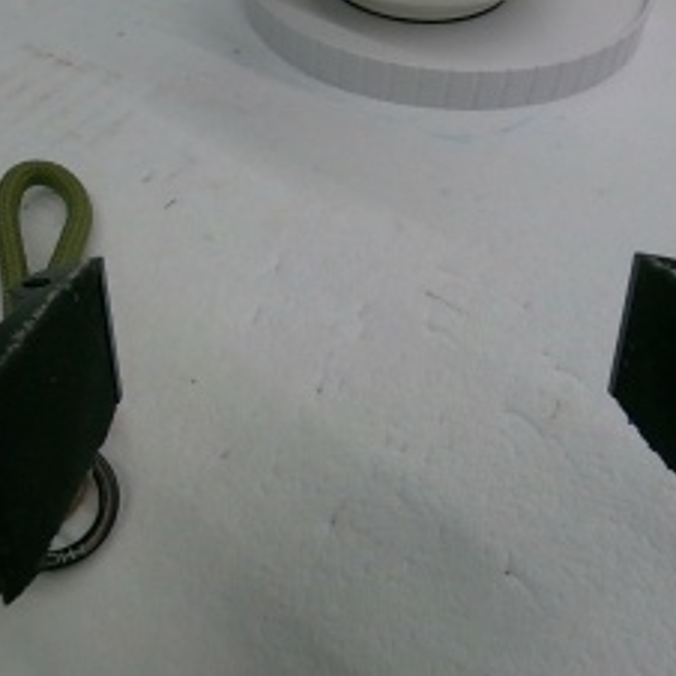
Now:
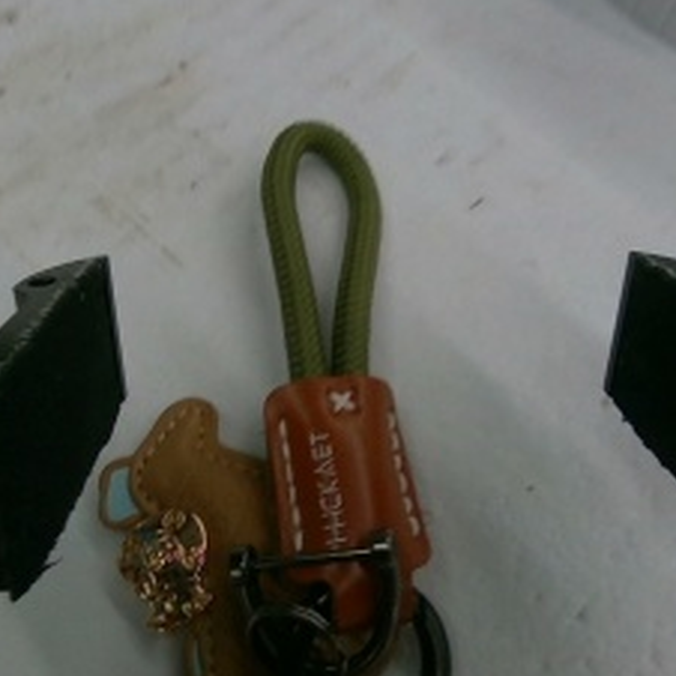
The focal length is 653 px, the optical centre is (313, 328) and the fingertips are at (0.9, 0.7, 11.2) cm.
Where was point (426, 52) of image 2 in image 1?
[141, 108]
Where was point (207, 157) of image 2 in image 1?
out of view
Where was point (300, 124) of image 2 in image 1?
[23, 163]
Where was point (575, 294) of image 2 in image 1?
[239, 253]
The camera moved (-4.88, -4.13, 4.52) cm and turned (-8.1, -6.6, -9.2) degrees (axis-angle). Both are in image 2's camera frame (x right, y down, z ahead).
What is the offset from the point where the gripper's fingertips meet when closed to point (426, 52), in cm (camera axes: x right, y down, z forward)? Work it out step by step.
Same point in image 1: (141, 108)
Lens distortion: small
Corrected for the turn = (141, 108) rotated by (8.1, 6.6, 9.2) degrees = (257, -15)
Parallax in x = 257 - 426 = -169 px
Pixels from centre = 257 - 313 = -56 px
Depth = (focal length × move right - pixels from centre × move ahead) / parallax = (653 × (-4.88) - (-56) × 4.52) / (-169) = (-3186.64 - (-253.12)) / (-169) = -2933.52 / (-169) = 17.4 cm
Right of the camera = (x - centre x) × depth / focal length = (426 - 313) × 17.4 / 653 = 3.0 cm
Down from the camera = (y - centre y) × depth / focal length = (52 - 328) × 17.4 / 653 = -7.4 cm
Offset = (right, down, depth) - fingertips = (3.0, -7.4, 17.4) - (0.9, 0.7, 11.2) = (2.1, -8.1, 6.2) cm
Would the fingertips close on that exact spot? no
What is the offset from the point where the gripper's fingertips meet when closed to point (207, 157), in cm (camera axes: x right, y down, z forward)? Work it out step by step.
Same point in image 1: out of view, so can't triangulate
Depth by eye ≈ 15.4 cm
Right of the camera = (x - centre x) × depth / focal length = (207 - 313) × 15.4 / 653 = -2.5 cm
Down from the camera = (y - centre y) × depth / focal length = (157 - 328) × 15.4 / 653 = -4.0 cm
Offset = (right, down, depth) - fingertips = (-2.5, -4.0, 15.4) - (0.9, 0.7, 11.2) = (-3.4, -4.7, 4.2) cm
Would the fingertips close on that exact spot? no
